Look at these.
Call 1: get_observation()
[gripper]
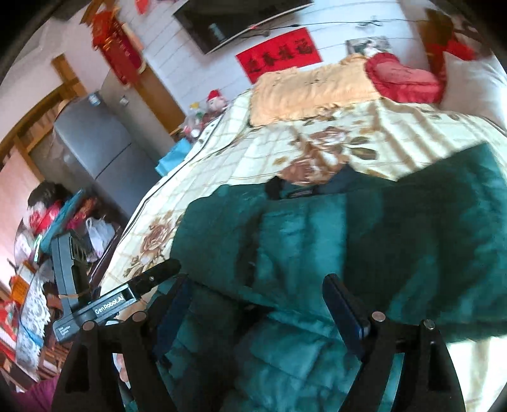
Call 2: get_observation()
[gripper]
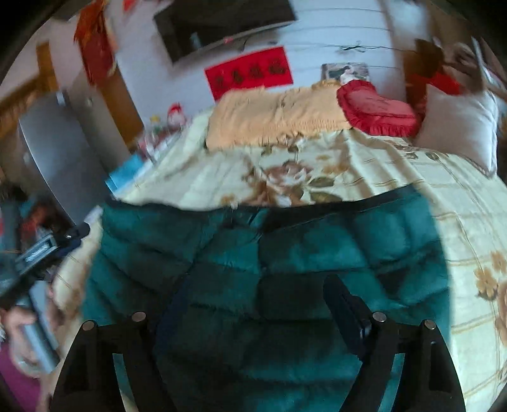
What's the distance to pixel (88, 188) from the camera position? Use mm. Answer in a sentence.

Pixel (88, 188) sits 1183 mm from the camera.

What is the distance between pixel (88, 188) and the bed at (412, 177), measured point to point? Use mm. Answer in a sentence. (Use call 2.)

The distance separating pixel (88, 188) and the bed at (412, 177) is roughly 1958 mm.

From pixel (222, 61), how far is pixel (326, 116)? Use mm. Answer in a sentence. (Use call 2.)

Measured point to point, pixel (222, 61) and pixel (326, 116) are 710 mm apart.

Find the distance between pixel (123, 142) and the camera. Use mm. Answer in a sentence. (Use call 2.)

The depth of pixel (123, 142) is 1351 mm.

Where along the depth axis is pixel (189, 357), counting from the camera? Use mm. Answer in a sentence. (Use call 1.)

Measured from the camera, pixel (189, 357) is 202 mm away.

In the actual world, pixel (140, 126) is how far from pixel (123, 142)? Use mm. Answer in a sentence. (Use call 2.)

The straight-line distance between pixel (140, 126) and pixel (123, 142) is 313 mm.

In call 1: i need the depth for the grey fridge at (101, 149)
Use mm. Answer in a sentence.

The grey fridge at (101, 149) sits 1183 mm from the camera.

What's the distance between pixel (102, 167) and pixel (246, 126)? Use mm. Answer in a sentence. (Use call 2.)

In the real scene, pixel (102, 167) and pixel (246, 126) are separated by 1452 mm, point to point.

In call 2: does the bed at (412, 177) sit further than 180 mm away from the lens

Yep

